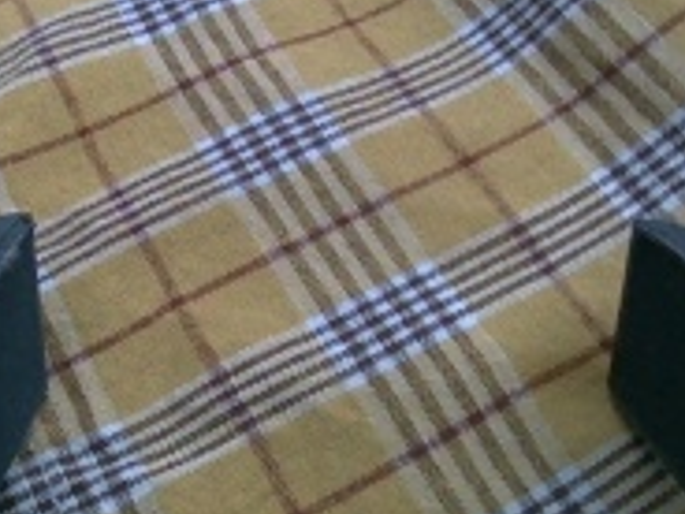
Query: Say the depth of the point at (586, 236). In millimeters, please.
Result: It's 120 millimeters away.
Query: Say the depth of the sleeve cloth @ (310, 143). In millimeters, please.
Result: It's 123 millimeters away.
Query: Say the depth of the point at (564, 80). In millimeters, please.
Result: It's 131 millimeters away.
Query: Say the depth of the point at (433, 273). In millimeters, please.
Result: It's 115 millimeters away.
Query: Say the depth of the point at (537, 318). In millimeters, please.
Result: It's 114 millimeters away.
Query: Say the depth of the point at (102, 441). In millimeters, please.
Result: It's 100 millimeters away.
